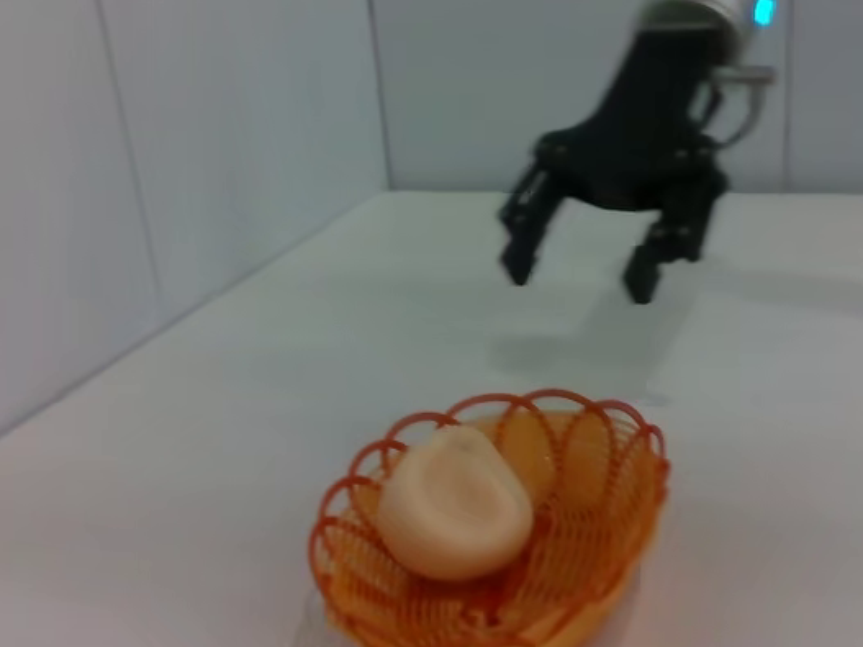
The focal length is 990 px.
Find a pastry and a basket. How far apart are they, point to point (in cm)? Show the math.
Pastry: at (457, 502), depth ≈ 39.8 cm
Basket: at (623, 526), depth ≈ 40.7 cm
Difference in the image plane ≈ 6.8 cm
Depth difference = 40.7 − 39.8 = 0.9 cm
Total distance = √(difference in the image plane² + depth difference²) = √(6.8² + 0.9²) = 6.9 cm
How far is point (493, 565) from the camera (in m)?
0.392
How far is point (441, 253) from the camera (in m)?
0.823
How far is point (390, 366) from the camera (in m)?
0.624
